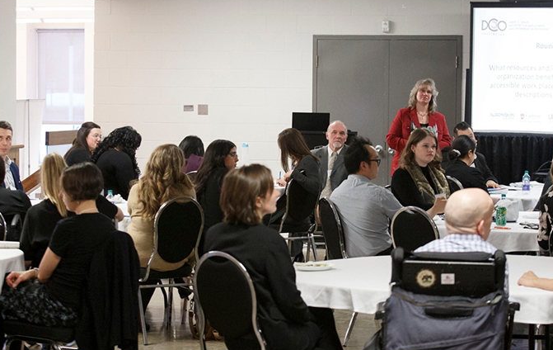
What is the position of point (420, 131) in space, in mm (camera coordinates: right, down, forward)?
(946, -284, 6126)

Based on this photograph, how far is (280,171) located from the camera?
12.1 metres

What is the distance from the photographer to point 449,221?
10.5ft

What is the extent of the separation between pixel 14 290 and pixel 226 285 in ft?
3.99

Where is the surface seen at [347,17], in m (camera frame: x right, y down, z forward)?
(0.89, -1.96, 11.71)

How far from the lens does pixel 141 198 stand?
560cm

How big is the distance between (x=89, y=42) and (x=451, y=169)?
39.2 ft

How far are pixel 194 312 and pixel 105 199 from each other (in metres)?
0.98

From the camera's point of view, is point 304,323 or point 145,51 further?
point 145,51

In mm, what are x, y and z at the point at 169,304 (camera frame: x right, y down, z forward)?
(-727, 875, 6325)

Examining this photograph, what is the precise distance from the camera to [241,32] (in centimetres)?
1207

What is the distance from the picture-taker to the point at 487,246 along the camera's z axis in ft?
10.3

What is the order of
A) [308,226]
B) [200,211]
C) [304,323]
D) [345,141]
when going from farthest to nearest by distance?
[345,141]
[308,226]
[200,211]
[304,323]

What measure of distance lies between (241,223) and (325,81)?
839 centimetres

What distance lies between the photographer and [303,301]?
3.55 m

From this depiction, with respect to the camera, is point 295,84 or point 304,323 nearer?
point 304,323

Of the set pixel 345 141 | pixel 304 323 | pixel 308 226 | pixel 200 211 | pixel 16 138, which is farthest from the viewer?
pixel 16 138

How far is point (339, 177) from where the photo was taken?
8.14 metres

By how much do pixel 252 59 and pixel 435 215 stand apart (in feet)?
21.3

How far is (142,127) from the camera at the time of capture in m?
12.5

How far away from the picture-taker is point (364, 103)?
1181 cm

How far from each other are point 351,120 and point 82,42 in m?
8.21
